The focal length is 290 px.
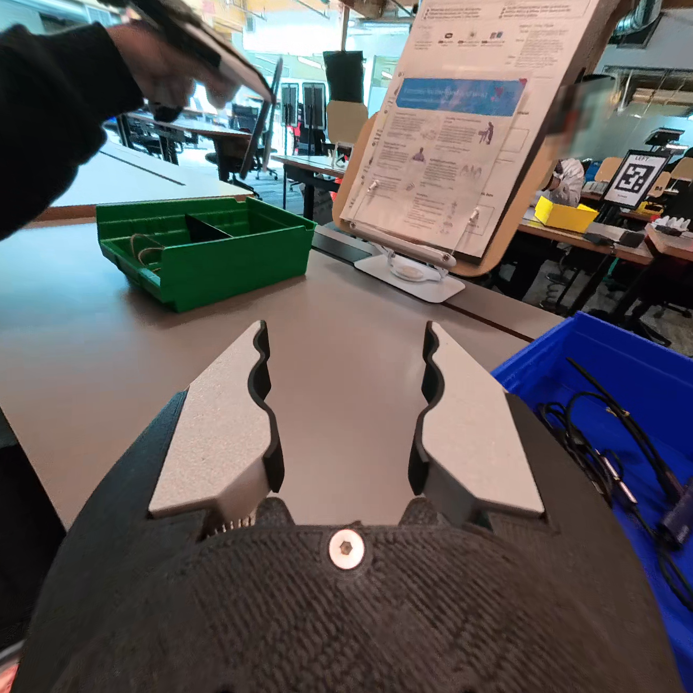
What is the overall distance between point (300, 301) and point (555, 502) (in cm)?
48.1

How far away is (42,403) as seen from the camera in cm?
28.1

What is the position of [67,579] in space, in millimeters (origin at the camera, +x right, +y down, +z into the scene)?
(-47, 39, 49)

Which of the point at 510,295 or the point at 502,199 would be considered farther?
the point at 510,295

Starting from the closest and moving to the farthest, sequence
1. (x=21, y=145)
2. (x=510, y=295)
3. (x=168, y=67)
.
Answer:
(x=21, y=145) → (x=168, y=67) → (x=510, y=295)

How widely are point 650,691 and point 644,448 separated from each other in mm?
359

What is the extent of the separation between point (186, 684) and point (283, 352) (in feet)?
1.194

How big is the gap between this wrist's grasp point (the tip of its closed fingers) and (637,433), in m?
0.353

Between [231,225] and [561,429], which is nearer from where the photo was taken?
[561,429]

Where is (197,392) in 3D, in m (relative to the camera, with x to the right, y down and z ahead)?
(-0.045, 0.014, 0.087)

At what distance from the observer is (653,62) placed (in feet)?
14.587

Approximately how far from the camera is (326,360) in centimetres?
39.6

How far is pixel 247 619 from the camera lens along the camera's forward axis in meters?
0.042

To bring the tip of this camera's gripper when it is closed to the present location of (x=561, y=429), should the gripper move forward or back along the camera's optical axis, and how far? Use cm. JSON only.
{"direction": "forward", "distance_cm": 17.9}

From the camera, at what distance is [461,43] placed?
49.8 centimetres

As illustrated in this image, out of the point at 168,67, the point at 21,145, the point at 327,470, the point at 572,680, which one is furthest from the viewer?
the point at 168,67

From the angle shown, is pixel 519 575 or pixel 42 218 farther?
pixel 42 218

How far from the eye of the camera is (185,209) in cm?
55.1

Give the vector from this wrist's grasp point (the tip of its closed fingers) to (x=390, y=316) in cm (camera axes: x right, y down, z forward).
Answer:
(7.8, -4.0, 36.3)

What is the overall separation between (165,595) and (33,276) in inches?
24.87

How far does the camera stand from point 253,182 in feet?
15.825

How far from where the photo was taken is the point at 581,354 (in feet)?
1.297

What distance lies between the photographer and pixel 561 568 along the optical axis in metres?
0.051

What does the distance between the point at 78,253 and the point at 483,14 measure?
819 millimetres

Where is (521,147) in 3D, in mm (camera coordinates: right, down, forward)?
(273, -312, 454)

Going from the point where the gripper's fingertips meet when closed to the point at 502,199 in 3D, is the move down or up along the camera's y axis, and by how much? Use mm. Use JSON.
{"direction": "up", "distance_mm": 221}

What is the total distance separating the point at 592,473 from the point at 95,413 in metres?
0.481
